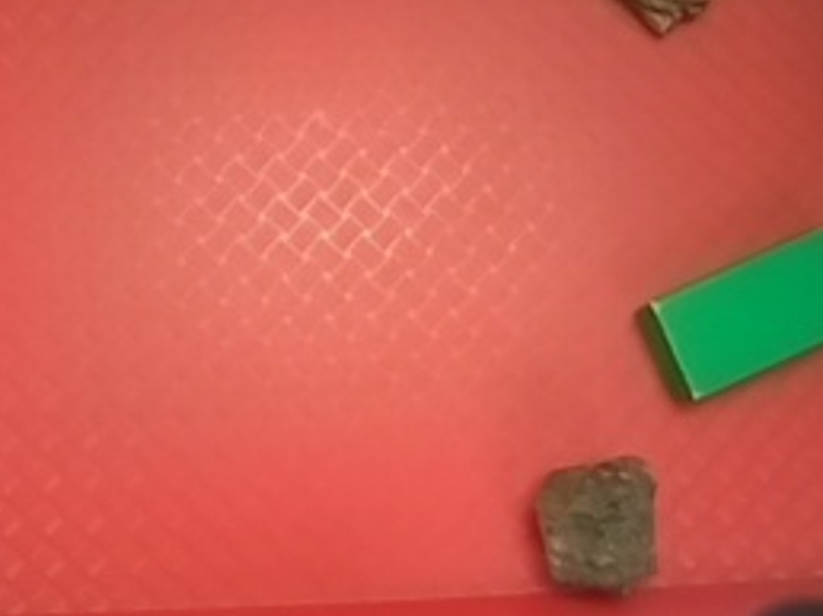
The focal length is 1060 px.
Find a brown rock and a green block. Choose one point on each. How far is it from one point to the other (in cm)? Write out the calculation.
Brown rock: pixel (598, 525), depth ≈ 26.0 cm
Green block: pixel (763, 311), depth ≈ 27.9 cm
Gap across the image ≈ 7.3 cm
Depth gap = 27.9 - 26.0 = 1.9 cm
Total distance = √(gap across the image² + depth gap²) = √(7.3² + 1.9²) = 7.5 cm
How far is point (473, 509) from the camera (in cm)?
28.4
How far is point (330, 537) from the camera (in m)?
0.283
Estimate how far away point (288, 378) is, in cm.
28.8
